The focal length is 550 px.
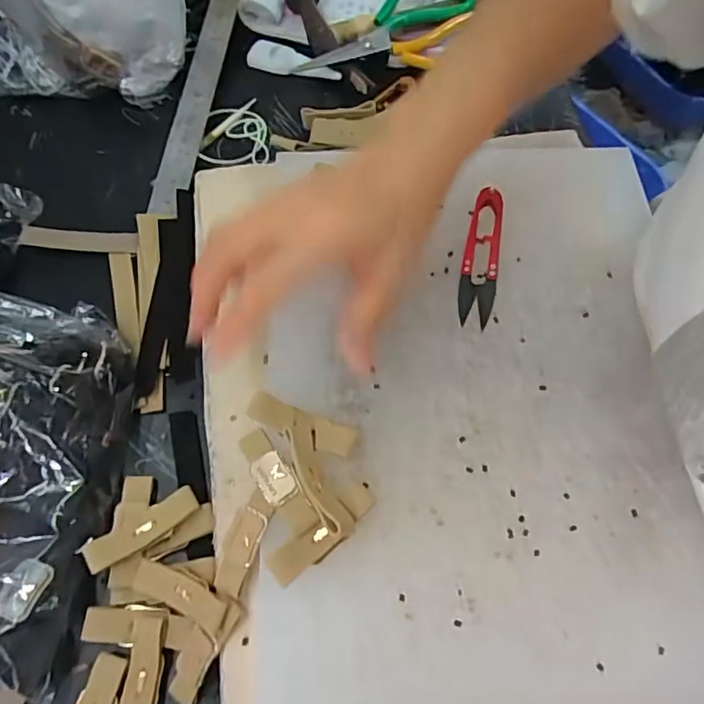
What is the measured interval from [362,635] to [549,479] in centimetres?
12.3

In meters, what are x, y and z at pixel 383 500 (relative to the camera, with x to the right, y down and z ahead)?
(0.016, 0.076, 0.283)

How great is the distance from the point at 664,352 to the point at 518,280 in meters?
0.101

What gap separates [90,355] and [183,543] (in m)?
0.121

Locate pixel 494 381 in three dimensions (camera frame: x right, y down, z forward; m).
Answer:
(0.083, 0.017, 0.316)

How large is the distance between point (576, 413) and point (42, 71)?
494 millimetres

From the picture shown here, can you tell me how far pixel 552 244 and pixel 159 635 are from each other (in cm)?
32.3

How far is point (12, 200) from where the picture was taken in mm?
411

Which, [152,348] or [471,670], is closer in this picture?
[471,670]

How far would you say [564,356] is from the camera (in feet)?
1.053

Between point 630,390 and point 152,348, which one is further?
point 152,348

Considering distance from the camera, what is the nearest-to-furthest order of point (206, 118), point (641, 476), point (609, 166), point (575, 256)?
point (641, 476)
point (575, 256)
point (609, 166)
point (206, 118)

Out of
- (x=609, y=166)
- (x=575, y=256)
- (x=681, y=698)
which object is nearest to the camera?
(x=681, y=698)

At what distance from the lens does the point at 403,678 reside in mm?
252

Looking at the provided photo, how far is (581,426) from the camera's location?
1.002ft

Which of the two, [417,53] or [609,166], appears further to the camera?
[417,53]

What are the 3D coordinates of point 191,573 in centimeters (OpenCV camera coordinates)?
(-8.5, 11.7, 29.4)

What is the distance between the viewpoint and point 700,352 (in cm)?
24.7

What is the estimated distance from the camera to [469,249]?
346 mm

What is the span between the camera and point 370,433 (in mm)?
298

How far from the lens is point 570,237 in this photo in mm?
357

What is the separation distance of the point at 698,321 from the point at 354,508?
0.184 m

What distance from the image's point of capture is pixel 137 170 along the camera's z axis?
440 mm
